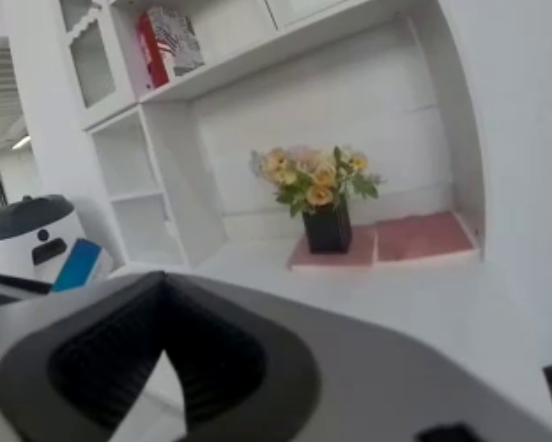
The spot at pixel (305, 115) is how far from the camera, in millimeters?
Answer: 723
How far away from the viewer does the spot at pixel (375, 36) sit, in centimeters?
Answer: 59.2
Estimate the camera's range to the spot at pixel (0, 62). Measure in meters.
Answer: 1.226
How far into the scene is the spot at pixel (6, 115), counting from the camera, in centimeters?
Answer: 242.2
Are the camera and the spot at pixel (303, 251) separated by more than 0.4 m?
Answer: yep
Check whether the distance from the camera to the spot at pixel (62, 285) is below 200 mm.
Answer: yep
